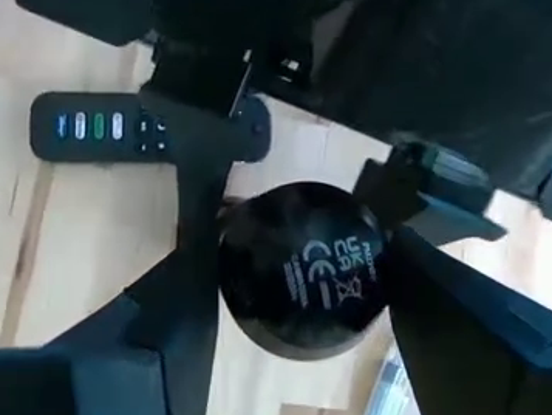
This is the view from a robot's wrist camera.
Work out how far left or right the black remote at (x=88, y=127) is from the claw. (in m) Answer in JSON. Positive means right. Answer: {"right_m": -0.107}
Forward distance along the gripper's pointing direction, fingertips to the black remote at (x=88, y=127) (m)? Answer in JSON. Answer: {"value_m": 0.163}
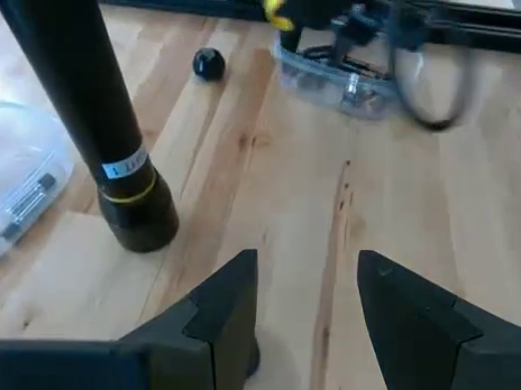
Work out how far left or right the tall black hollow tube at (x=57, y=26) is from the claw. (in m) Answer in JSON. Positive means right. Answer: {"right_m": -0.094}
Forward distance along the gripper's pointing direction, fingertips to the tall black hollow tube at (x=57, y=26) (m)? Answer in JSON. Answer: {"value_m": 0.059}
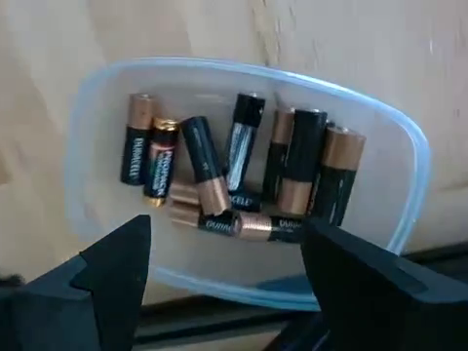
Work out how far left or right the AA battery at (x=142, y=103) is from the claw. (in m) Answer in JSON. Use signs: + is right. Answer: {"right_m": -0.042}
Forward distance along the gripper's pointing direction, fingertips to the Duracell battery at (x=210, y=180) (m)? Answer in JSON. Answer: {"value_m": 0.054}
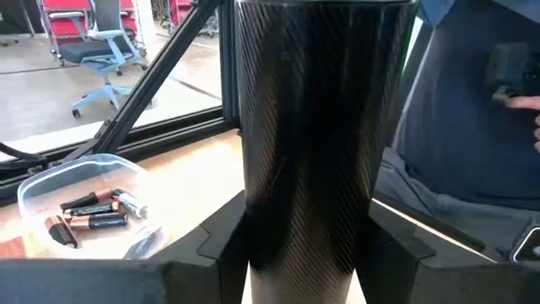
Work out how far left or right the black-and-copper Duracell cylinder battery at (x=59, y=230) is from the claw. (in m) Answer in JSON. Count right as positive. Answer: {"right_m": -0.200}
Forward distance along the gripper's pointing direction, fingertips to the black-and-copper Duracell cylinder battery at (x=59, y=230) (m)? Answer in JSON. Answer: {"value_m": 0.106}
